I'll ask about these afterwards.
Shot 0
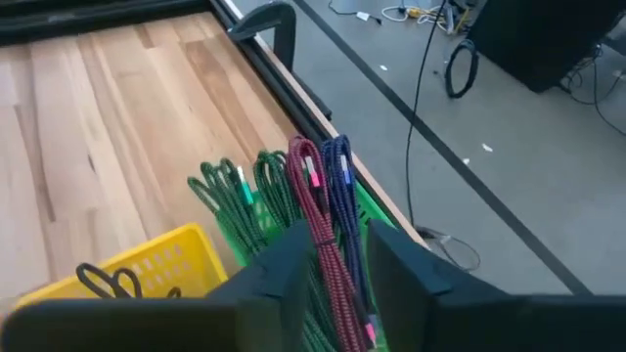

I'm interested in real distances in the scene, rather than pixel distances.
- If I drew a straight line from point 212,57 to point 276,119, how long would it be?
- Approx. 13.3 centimeters.
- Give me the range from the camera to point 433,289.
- Approx. 6.3 centimeters.
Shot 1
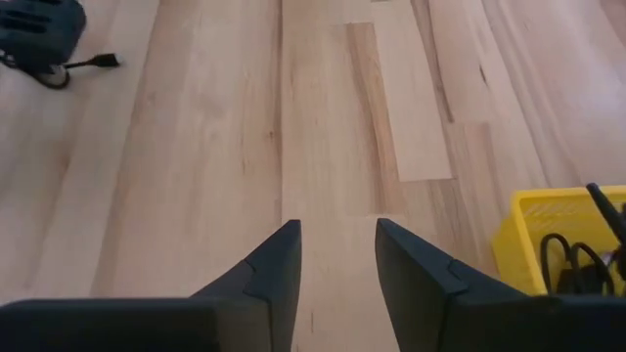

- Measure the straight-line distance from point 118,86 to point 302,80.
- Approx. 17.9 centimeters.
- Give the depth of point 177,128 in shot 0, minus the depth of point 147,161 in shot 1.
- 7.1 centimeters.
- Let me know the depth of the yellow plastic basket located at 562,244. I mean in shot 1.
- Approx. 21.4 centimeters.
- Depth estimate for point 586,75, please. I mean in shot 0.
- Approx. 207.7 centimeters.
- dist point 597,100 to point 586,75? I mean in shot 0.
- Approx. 24.8 centimeters.
